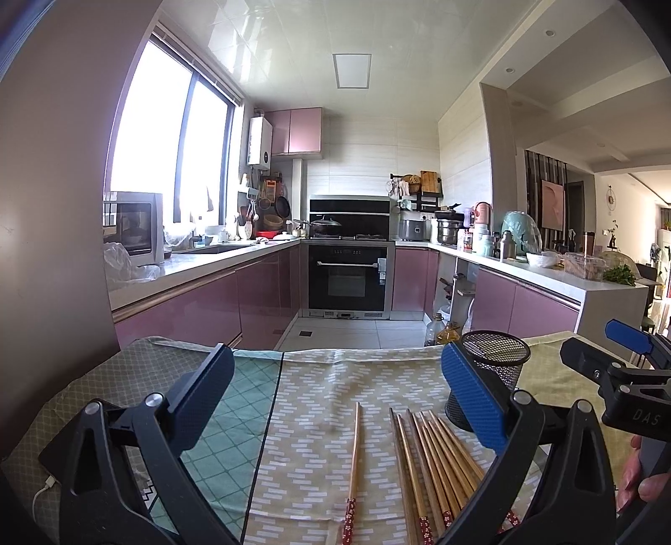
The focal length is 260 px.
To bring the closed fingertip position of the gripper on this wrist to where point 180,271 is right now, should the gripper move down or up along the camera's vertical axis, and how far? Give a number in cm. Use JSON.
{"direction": "up", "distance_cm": 3.4}

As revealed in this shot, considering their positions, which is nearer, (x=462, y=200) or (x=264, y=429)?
(x=264, y=429)

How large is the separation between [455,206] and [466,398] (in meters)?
2.32

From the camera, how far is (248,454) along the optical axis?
7.75 inches

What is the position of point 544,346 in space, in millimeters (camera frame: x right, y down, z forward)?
(417, 152, 379)

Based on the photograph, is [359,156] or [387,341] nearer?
[387,341]

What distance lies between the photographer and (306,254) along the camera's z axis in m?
2.49

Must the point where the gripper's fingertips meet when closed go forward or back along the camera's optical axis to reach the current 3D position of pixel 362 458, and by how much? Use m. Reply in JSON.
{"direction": "forward", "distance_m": 0.074}

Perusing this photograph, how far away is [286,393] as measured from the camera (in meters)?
0.31

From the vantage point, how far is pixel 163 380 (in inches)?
11.21

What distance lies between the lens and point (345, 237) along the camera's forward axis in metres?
2.52

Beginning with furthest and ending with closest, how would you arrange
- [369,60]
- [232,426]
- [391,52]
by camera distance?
1. [369,60]
2. [391,52]
3. [232,426]

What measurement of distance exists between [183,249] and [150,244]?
69.9cm

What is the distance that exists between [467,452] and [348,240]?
2.30 m

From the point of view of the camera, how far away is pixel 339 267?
250.2 centimetres

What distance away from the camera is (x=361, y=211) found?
9.199ft

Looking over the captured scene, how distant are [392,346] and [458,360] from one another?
202.7cm

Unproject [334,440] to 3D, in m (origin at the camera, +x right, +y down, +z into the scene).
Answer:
(-0.003, 0.179, 0.229)

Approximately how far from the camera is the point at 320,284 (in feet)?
8.35

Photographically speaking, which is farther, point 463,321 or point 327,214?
point 327,214

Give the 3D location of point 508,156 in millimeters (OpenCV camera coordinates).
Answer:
(1344, -902, 1556)

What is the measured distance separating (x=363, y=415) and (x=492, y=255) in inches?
54.06

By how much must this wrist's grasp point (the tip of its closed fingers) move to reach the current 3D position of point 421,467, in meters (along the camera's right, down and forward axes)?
(0.080, 0.152, 0.052)

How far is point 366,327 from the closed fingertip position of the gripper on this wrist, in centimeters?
234.4

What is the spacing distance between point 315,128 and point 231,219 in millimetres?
1354

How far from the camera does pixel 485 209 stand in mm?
1645

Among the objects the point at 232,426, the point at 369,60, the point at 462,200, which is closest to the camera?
the point at 232,426
